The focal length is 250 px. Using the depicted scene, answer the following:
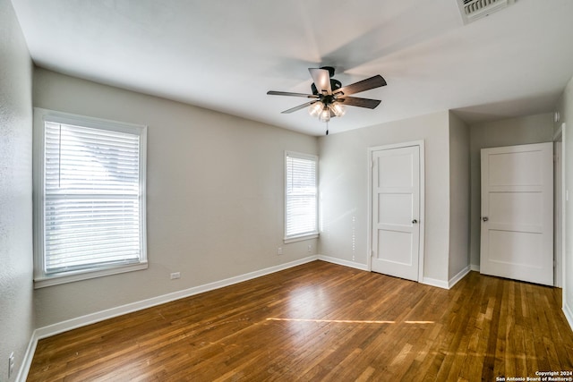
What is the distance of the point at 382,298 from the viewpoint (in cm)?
334

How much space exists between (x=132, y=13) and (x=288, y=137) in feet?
10.7

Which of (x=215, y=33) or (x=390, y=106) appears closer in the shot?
(x=215, y=33)

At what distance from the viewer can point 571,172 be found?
260cm

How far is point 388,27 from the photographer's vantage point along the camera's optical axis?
1.81 m

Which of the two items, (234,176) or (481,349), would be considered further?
(234,176)

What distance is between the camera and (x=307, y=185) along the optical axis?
5.14 meters

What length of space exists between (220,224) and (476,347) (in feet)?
10.5

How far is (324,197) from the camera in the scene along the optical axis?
17.2ft

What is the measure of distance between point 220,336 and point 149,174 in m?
2.02

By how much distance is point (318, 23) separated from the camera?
178 centimetres

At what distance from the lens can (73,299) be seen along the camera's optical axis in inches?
101

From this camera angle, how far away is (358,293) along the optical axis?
3484 mm

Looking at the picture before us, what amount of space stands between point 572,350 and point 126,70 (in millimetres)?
4831

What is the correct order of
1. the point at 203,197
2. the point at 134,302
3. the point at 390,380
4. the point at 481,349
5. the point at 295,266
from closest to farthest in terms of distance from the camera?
1. the point at 390,380
2. the point at 481,349
3. the point at 134,302
4. the point at 203,197
5. the point at 295,266

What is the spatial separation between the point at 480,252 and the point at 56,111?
6183 mm

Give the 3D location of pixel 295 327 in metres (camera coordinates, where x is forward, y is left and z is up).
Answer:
(2.61, -0.09, -1.43)

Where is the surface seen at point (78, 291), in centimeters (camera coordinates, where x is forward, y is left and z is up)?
(260, 215, -104)

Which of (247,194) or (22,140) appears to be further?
(247,194)

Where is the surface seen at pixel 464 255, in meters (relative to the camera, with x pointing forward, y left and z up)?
(4.26, -3.02, -1.09)

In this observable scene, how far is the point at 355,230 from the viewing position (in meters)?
4.71

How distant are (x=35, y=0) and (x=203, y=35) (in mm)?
1016

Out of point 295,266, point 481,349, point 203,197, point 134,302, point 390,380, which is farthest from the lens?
point 295,266
